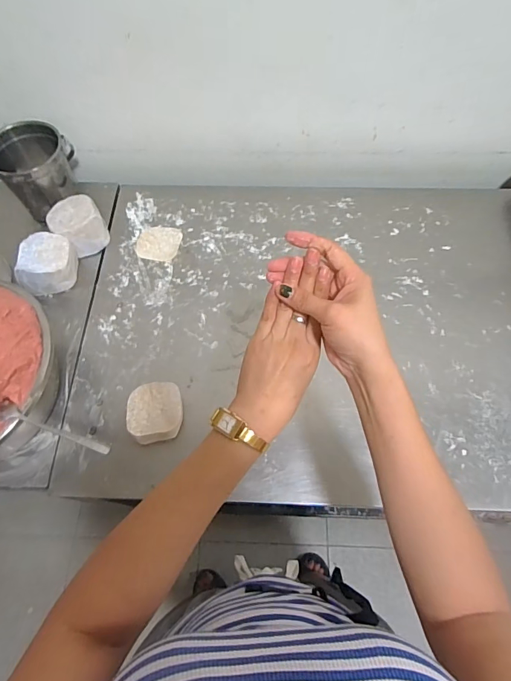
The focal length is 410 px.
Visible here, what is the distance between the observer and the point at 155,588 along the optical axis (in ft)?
1.073

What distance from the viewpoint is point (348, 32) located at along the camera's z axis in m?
0.672

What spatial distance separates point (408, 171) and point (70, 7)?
650 mm

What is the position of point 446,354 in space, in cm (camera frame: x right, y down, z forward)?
(31.4, 2.2, 67.3)

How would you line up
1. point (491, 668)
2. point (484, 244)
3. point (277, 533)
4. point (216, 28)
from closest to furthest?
point (491, 668) → point (216, 28) → point (484, 244) → point (277, 533)

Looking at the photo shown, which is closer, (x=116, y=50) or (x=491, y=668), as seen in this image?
(x=491, y=668)

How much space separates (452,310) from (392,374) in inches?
17.01

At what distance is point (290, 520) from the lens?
1272 millimetres

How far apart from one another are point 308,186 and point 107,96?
1.370 feet

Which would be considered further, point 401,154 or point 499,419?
point 401,154

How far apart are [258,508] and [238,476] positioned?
59.7 cm

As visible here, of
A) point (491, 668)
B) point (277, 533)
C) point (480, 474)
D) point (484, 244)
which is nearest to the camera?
point (491, 668)

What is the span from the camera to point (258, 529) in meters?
1.274

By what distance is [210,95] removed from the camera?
2.523ft

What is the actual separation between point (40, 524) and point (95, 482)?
1048 millimetres

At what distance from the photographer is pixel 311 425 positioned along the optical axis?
0.627 meters

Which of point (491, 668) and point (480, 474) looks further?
point (480, 474)

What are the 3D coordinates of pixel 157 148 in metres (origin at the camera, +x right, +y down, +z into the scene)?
(-0.197, -0.387, 0.819)

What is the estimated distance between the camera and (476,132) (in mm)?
762

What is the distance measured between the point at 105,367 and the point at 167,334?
11.3 centimetres

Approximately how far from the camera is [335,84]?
0.728 metres

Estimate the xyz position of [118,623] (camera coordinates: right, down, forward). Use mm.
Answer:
(-103, 212, 305)

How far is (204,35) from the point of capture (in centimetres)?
70.4
